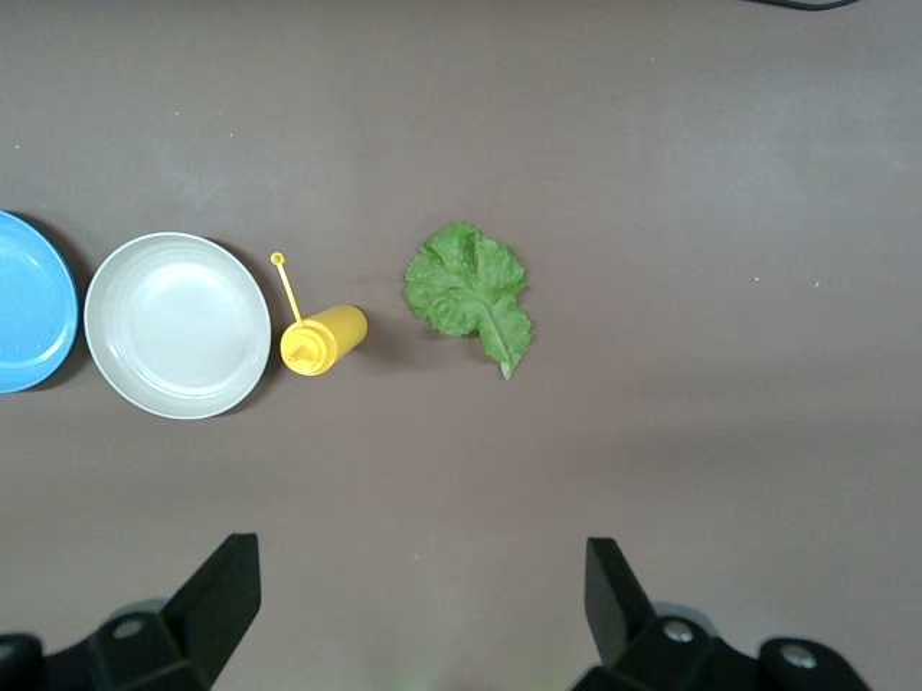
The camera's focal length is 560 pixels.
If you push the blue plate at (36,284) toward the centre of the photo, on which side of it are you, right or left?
left
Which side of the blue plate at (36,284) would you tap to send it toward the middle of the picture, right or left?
left
